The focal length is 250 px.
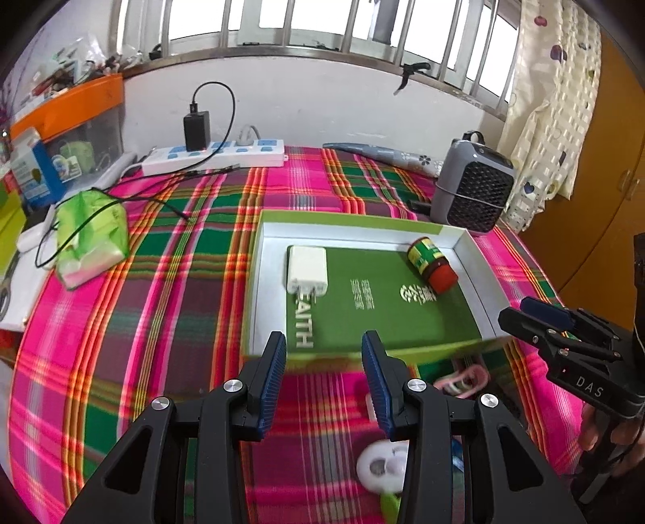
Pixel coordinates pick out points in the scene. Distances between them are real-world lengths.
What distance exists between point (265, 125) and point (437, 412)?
611 millimetres

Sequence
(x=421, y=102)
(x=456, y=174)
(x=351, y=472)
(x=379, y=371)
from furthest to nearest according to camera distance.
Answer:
(x=421, y=102) > (x=456, y=174) > (x=351, y=472) > (x=379, y=371)

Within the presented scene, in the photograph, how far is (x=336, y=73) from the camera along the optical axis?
433mm

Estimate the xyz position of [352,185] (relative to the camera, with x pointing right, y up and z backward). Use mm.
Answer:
(48, 137, -366)

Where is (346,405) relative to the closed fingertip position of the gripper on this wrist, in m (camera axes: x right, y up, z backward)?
(0.018, -0.057, -0.025)

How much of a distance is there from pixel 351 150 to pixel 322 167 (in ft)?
0.354

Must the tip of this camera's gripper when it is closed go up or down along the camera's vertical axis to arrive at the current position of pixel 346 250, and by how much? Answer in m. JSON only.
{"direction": "up", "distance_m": 0.060}

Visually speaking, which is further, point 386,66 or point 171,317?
point 386,66

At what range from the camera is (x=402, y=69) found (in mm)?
438

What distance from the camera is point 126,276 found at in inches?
7.67

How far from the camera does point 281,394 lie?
0.507ft

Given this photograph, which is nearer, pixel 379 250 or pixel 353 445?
pixel 353 445

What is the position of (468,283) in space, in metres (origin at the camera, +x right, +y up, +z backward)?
(0.171, -0.010, -0.253)

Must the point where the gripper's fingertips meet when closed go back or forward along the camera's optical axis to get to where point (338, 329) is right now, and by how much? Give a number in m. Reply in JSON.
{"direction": "forward", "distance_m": 0.063}

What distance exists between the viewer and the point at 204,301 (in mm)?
194

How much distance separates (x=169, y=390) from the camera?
13.9 centimetres

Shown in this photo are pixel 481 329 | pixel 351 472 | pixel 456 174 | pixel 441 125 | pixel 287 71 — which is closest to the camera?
pixel 351 472

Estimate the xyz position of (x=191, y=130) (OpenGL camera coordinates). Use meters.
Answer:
(-0.212, 0.234, -0.313)

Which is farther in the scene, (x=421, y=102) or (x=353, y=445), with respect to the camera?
(x=421, y=102)

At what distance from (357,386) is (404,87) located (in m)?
0.660

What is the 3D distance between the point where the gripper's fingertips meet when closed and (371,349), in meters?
0.035

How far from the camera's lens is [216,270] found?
0.713 feet

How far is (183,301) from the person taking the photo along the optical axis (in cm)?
19.1

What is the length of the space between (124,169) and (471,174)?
2.053ft

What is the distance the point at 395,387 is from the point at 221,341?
140 millimetres

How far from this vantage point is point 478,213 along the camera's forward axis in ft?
0.928

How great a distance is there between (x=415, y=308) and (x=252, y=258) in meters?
0.151
